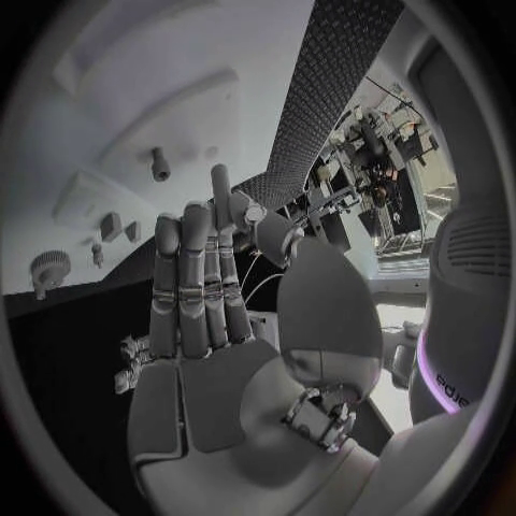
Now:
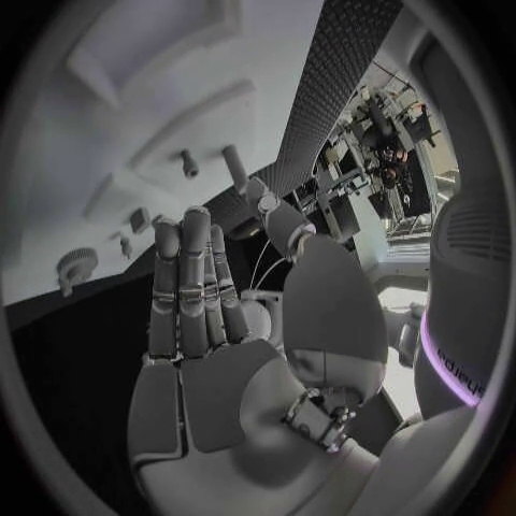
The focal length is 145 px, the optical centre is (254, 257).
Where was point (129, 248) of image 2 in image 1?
[100, 257]
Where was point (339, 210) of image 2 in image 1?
[330, 227]
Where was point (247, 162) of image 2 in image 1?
[231, 170]
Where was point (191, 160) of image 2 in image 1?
[162, 160]
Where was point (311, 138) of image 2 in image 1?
[303, 149]
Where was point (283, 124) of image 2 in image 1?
[272, 129]
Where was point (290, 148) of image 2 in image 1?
[281, 159]
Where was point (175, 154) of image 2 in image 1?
[145, 152]
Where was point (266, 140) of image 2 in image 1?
[253, 146]
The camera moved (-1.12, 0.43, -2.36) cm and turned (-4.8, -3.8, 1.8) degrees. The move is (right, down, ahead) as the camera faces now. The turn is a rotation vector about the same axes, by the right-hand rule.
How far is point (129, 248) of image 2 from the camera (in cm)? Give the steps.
Same point in image 1: (100, 257)
Lens distortion: too large to triangulate
Estimated depth ≈ 14.7 cm
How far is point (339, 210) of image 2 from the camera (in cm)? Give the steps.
Same point in image 1: (330, 227)
Lens distortion: too large to triangulate
Estimated depth ≈ 118.3 cm
